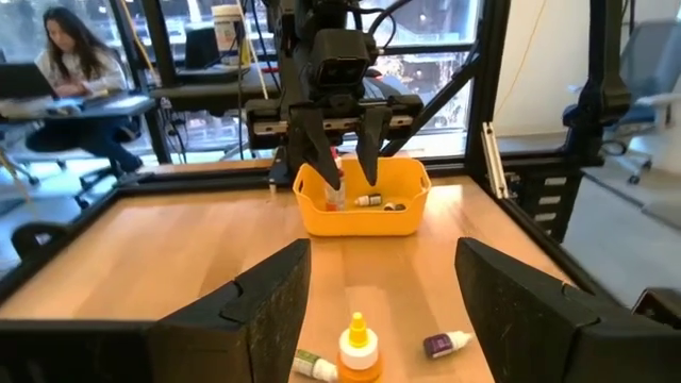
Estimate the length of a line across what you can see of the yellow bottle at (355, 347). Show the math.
Actual size ≈ 2.7 cm
Edge pixels: (339, 347), (378, 347)
Size in the image = 378 − 339 = 39 px
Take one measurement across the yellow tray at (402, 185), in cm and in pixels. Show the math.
Actual size ≈ 18.9 cm
Edge pixels: (296, 196), (427, 196)
Size in the image = 427 − 296 = 131 px
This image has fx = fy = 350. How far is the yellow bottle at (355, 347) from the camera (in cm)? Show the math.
Depth = focal length × actual size ÷ size in the image = 350 × 2.7 ÷ 39 = 24.2 cm
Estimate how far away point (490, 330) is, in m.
0.084
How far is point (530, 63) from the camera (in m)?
2.859
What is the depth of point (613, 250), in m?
1.753
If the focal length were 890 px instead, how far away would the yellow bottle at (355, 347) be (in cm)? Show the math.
Depth = focal length × actual size ÷ size in the image = 890 × 2.7 ÷ 39 = 61.6 cm
